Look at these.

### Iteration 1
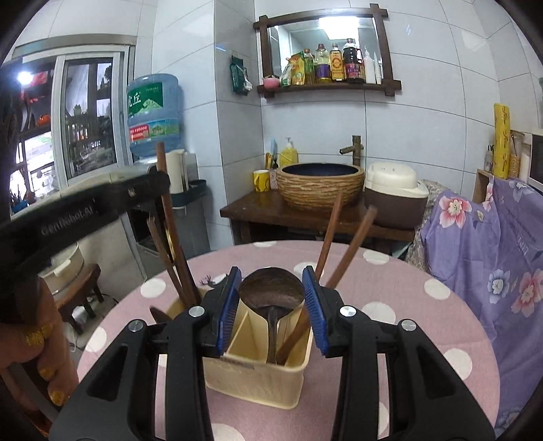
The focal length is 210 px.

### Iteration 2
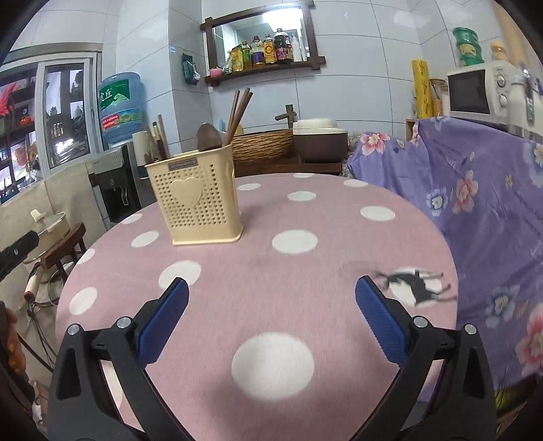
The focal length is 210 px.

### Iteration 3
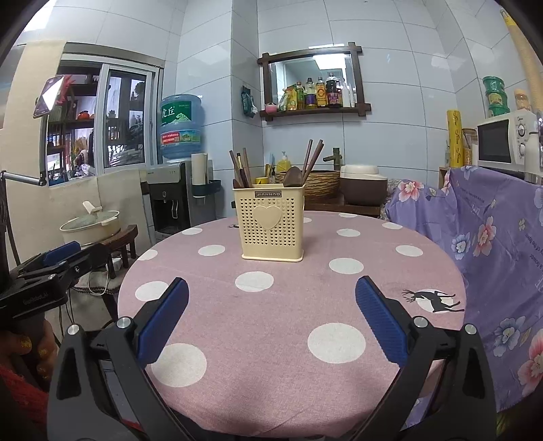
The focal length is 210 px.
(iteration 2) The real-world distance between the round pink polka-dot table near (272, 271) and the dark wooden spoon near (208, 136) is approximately 20 centimetres.
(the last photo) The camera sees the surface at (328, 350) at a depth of 20 centimetres.
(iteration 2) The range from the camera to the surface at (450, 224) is 57 centimetres.
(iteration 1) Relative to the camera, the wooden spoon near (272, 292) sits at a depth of 11 centimetres.
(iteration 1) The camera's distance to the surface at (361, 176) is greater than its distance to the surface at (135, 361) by 71 centimetres.
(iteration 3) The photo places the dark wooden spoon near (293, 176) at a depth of 38 centimetres.
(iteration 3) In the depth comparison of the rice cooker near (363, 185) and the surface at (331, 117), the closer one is the rice cooker near (363, 185).
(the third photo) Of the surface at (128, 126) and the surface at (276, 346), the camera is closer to the surface at (276, 346).
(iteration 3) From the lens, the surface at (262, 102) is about 139 centimetres away.
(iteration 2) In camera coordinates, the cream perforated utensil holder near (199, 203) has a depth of 32 centimetres.
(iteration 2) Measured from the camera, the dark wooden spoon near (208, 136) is 27 centimetres away.
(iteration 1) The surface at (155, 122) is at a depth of 72 centimetres.
